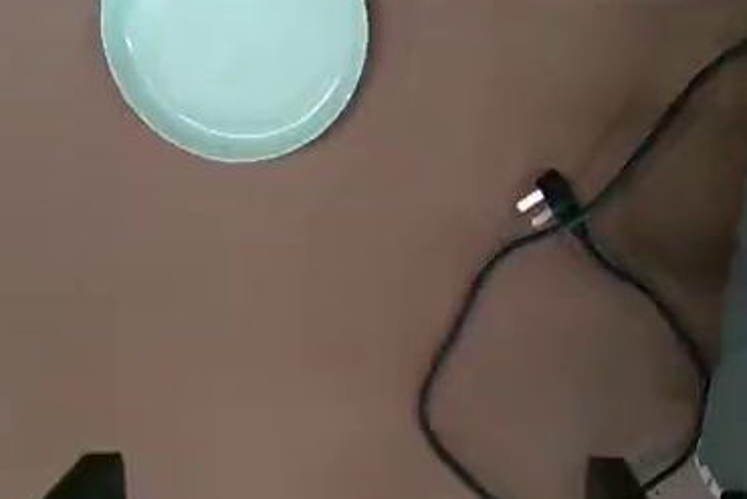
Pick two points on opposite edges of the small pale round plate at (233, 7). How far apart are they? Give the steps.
Actual size ~ 18.5 cm
Edges: (101, 25), (366, 25)
Size in the image = 366 - 101 = 265 px
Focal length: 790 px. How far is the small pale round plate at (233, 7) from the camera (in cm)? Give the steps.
Depth = focal length * actual size / size in the image = 790 * 18.5 / 265 = 55.2 cm
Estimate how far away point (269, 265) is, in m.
0.602
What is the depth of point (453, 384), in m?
0.625
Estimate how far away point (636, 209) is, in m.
0.588
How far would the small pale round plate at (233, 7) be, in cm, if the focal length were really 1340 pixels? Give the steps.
Depth = focal length * actual size / size in the image = 1340 * 18.5 / 265 = 93.5 cm
